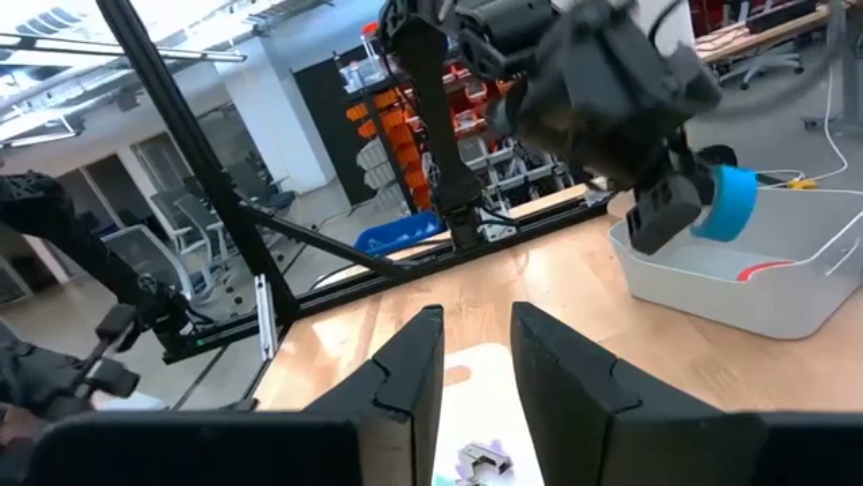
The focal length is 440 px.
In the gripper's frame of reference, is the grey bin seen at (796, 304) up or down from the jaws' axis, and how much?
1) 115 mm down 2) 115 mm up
1) 115 mm down
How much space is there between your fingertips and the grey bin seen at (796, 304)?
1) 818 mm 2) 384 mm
2) 384 mm
